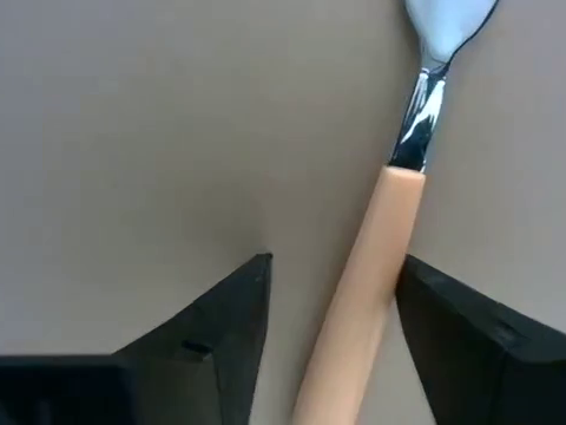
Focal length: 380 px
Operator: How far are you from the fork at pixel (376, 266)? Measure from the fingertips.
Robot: 0.4 in
